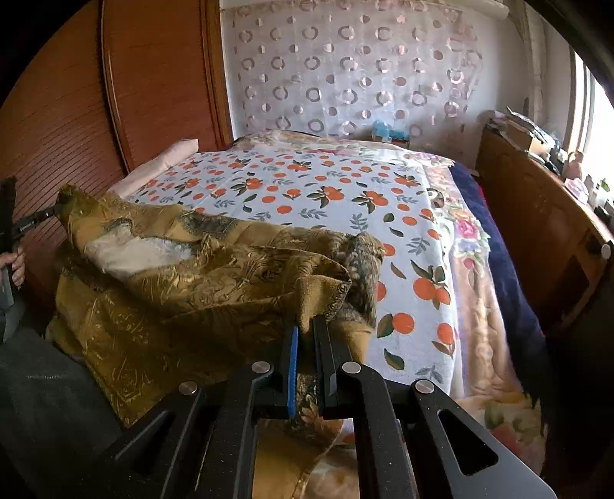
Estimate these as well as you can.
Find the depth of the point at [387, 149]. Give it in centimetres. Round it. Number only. 122
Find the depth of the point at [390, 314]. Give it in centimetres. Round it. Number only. 16
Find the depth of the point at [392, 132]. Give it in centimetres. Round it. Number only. 167
